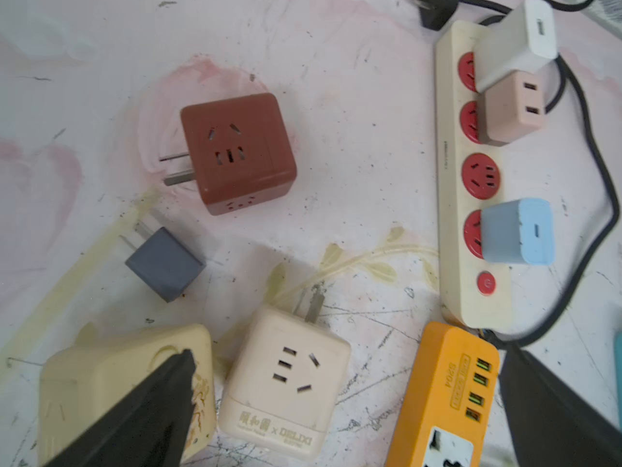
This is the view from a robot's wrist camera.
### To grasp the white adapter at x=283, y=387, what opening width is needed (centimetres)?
5.7 cm.

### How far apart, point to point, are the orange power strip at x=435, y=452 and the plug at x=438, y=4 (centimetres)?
33.5 cm.

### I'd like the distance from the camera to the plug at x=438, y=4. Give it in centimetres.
30.3 cm.

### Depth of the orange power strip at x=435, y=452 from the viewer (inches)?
8.4 in.

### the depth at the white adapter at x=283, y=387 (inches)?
6.7 in.

